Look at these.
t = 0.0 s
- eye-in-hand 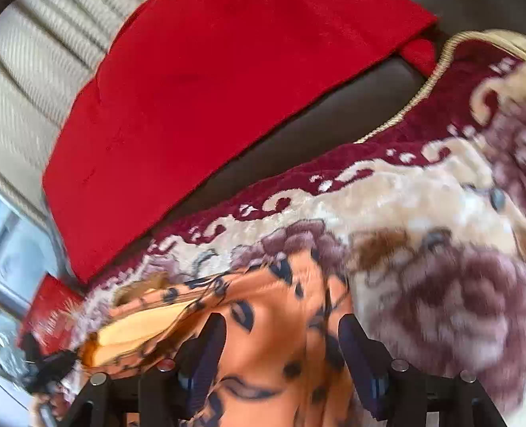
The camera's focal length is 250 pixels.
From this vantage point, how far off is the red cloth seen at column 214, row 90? 41.0 cm.
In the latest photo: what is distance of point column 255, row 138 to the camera 41.0 cm.
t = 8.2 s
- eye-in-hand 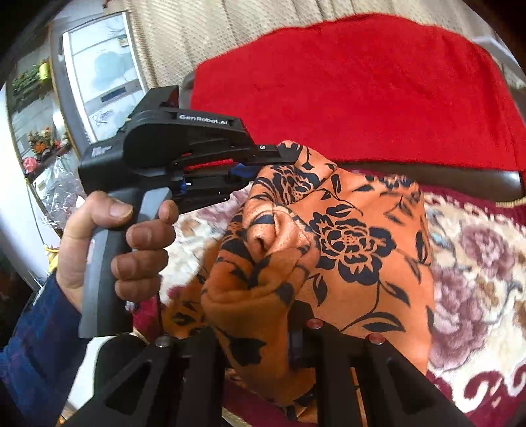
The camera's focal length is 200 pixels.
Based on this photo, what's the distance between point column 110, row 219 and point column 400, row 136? 55.5 cm.
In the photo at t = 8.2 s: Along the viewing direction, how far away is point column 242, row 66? 54.1 cm.
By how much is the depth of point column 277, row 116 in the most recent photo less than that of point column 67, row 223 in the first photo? 14.1 cm.
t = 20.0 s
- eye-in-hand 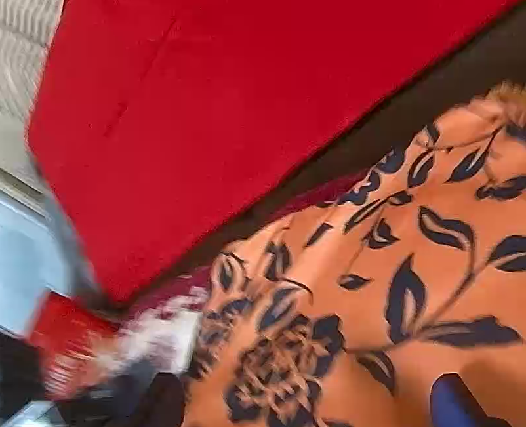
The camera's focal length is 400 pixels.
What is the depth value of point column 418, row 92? 35.8 cm.
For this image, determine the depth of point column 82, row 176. 78.3 cm.
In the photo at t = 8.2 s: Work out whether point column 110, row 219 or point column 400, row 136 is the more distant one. Point column 400, row 136.
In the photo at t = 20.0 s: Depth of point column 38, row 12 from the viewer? 86.0 cm.
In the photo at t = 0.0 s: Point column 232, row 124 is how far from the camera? 41.9 cm.
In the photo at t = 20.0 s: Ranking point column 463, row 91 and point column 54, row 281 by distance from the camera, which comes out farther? Point column 54, row 281.
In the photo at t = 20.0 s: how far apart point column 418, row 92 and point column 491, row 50 8.5 cm.
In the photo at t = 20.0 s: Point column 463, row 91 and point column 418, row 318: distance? 26.2 cm.
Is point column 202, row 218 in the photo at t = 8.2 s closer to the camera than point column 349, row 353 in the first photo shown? Nope.
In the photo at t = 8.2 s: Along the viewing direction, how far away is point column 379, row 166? 42.5 cm.
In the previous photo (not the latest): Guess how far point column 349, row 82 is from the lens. 40.3 cm.
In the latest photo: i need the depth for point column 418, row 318 14.9 cm.
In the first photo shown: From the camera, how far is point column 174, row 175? 49.0 cm.
